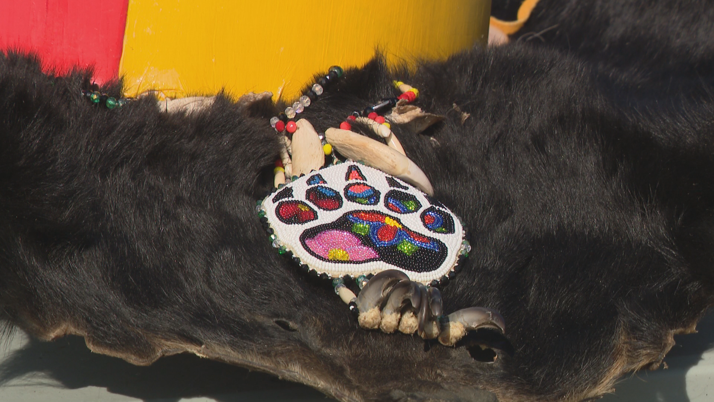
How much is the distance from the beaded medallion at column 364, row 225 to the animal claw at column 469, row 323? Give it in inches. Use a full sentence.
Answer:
The direct distance between the beaded medallion at column 364, row 225 and the animal claw at column 469, row 323 works out to 3.4in.
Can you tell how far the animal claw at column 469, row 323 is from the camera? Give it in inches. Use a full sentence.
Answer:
The animal claw at column 469, row 323 lies at roughly 18.9in from the camera.
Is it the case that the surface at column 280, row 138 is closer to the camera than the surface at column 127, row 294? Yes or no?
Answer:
No
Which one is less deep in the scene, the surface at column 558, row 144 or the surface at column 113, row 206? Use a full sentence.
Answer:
The surface at column 558, row 144 and the surface at column 113, row 206 differ in depth, and the closer of them is the surface at column 113, row 206.
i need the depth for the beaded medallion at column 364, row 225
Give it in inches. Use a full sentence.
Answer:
The beaded medallion at column 364, row 225 is at a depth of 20.9in.
